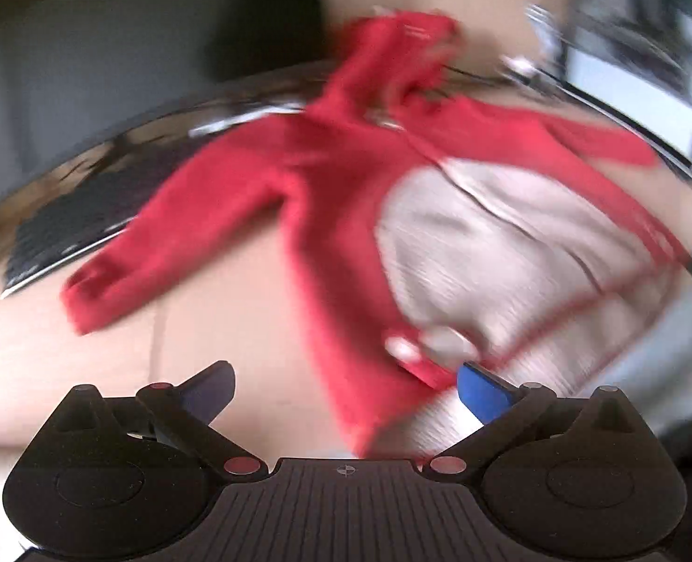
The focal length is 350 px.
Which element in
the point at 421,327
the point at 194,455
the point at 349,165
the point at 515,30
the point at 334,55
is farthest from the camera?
the point at 515,30

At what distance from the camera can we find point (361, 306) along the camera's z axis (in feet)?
0.618

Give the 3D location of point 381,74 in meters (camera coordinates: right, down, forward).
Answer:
(0.042, -0.246, 0.371)

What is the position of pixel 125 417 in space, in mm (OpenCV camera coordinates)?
(-61, 38, 80)

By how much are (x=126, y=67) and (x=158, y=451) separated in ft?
1.551

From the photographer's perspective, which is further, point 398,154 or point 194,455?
point 398,154

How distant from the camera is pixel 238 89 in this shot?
0.400m

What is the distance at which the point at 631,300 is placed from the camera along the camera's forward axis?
0.163 m

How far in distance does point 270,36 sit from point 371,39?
0.415ft

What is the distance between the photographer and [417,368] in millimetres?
154

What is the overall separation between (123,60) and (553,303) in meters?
0.512

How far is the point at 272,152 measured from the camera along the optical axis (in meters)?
0.304

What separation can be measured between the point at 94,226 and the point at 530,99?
630 millimetres

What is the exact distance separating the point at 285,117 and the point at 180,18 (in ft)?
0.680

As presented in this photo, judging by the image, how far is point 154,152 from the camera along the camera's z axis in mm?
360

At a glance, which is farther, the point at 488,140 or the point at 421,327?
the point at 488,140

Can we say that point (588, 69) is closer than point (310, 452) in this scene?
No

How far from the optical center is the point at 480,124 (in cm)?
35.0

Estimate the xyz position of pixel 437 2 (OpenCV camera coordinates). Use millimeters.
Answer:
(156, -469, 447)

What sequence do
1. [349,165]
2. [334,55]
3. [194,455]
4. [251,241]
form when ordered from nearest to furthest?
1. [194,455]
2. [251,241]
3. [349,165]
4. [334,55]

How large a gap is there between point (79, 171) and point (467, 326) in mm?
521

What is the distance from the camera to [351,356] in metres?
0.163

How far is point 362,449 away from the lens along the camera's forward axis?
13.7 cm
